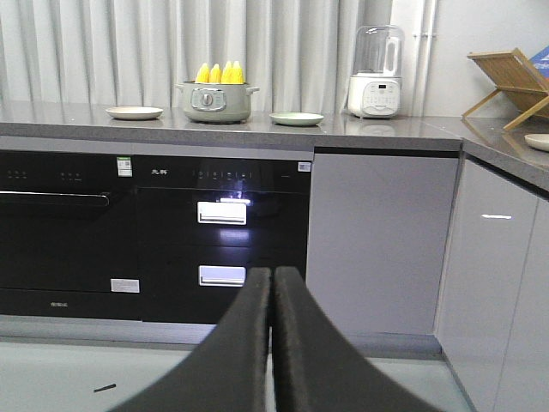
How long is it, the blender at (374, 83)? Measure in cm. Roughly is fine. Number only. 36
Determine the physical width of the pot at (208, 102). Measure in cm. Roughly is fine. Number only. 13
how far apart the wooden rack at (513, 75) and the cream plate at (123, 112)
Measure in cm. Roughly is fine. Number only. 142
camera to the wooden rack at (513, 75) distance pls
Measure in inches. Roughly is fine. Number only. 62
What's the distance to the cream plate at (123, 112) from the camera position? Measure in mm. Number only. 1526
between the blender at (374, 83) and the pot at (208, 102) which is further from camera blender
